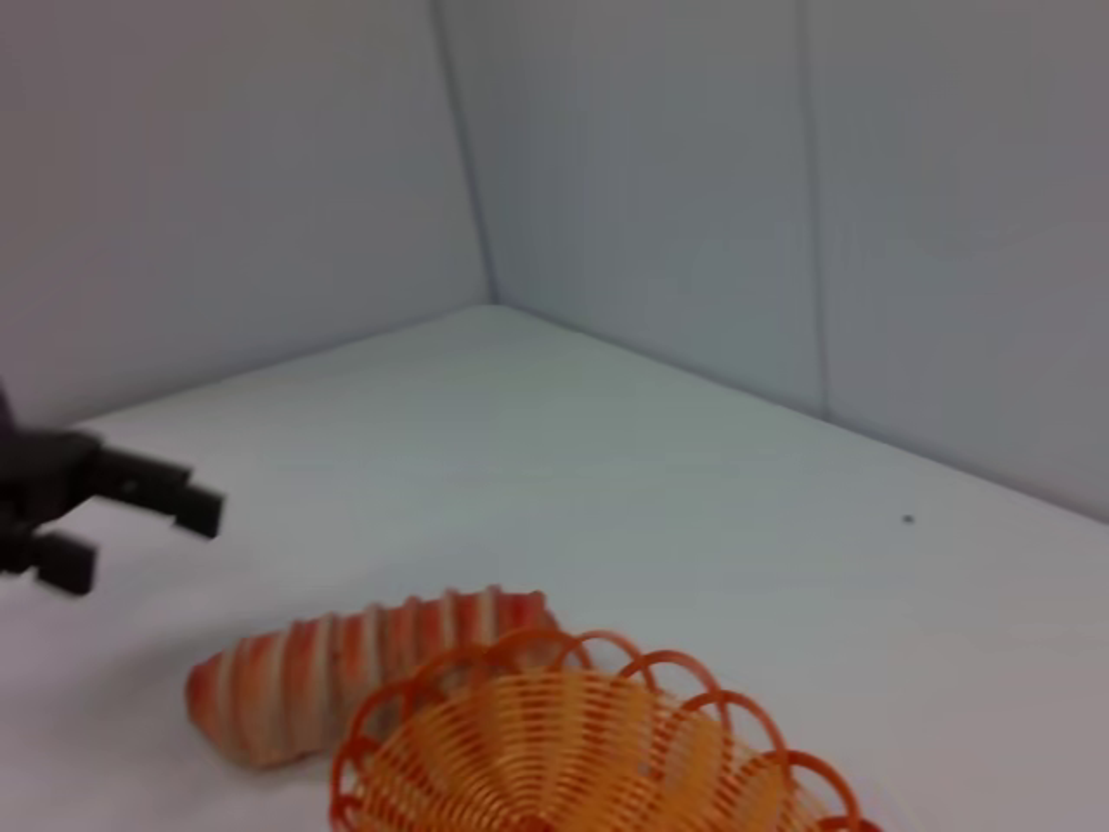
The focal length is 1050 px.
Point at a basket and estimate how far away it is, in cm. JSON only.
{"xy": [572, 763], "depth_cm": 36.0}
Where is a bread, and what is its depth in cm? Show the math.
Pixel: (349, 666)
Endpoints: (194, 725), (546, 607)
Apparent size = sqrt((546 - 194)^2 + (725 - 607)^2) = 371 px
Physical size: about 14.0 cm
Depth = focal length * physical size / apparent size = 1050 * 14.0 / 371 = 39.6 cm
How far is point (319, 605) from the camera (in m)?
0.509
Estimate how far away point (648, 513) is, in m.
0.550
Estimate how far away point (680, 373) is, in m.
0.732
